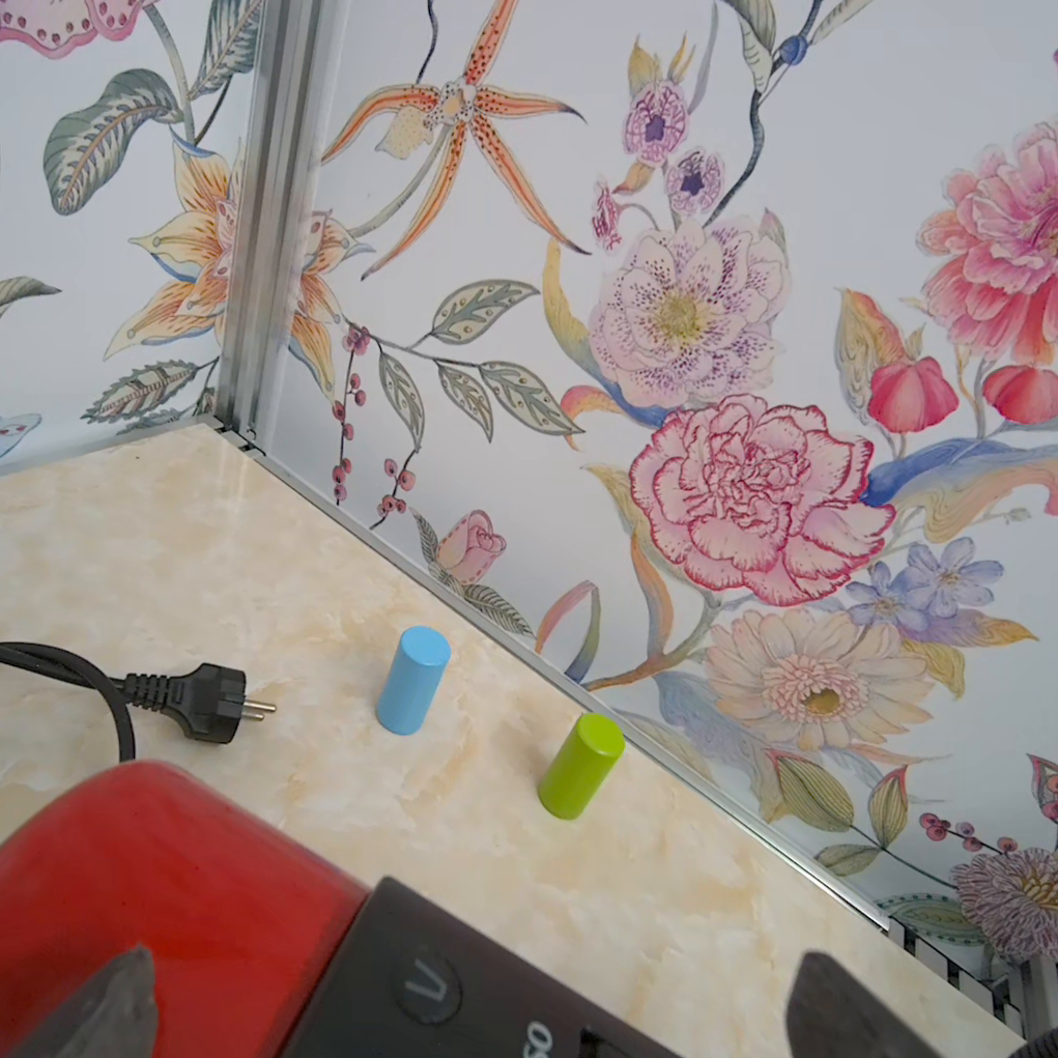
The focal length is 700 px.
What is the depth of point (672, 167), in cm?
41.4
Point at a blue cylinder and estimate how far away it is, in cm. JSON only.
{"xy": [415, 682], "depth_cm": 39.0}
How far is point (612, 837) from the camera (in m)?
0.415
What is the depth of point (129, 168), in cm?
45.7
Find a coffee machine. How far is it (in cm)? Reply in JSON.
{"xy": [135, 910], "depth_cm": 10.9}
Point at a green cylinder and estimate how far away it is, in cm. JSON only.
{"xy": [580, 765], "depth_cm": 39.1}
